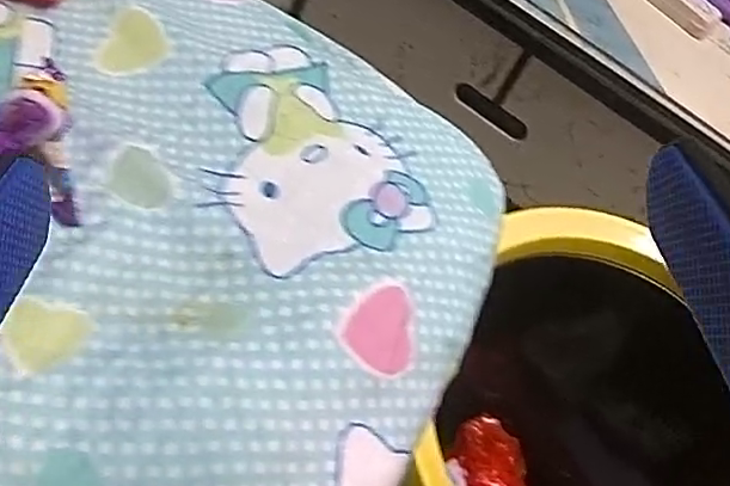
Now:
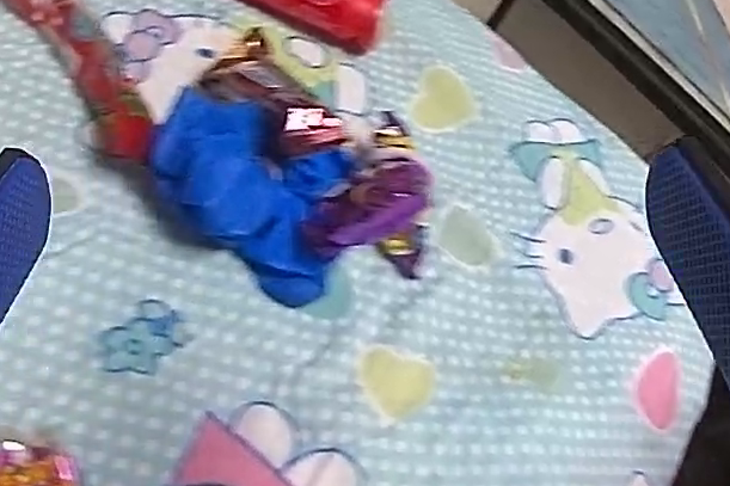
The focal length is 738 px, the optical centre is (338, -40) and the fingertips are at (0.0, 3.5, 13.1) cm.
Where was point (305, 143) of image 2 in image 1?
out of view
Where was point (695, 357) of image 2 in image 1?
[441, 288]
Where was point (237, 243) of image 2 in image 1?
out of view
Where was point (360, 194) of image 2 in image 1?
out of view
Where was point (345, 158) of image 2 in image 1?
out of view
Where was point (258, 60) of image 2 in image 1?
out of view
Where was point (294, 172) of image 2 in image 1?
out of view
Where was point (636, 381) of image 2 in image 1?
[344, 321]
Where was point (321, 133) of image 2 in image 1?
out of view
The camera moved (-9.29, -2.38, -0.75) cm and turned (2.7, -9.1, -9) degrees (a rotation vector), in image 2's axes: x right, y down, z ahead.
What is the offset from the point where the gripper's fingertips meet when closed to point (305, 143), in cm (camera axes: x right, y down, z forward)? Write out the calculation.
Same point in image 1: out of view, so can't triangulate
Estimated depth ≈ 22.8 cm
Right of the camera = (x - centre x) × depth / focal length = (305 - 338) × 22.8 / 738 = -1.0 cm
Down from the camera = (y - centre y) × depth / focal length = (143 - (-40)) × 22.8 / 738 = 5.7 cm
From the fingertips = (right, down, depth) - fingertips = (-1.0, 5.7, 22.8) - (0.0, 3.5, 13.1) = (-1.0, 2.2, 9.7) cm
Would the fingertips close on that exact spot? no
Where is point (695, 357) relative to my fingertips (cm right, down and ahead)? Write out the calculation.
Same point in image 1: (441, 288)
Lens distortion: too large to triangulate
Estimated depth ≈ 25.0 cm
Right of the camera ≈ 15.0 cm
Down from the camera ≈ 16.7 cm
From the fingertips = (right, down, depth) - fingertips = (15.0, 16.7, 25.0) - (0.0, 3.5, 13.1) = (15.0, 13.2, 11.9) cm
Would the fingertips close on that exact spot? no
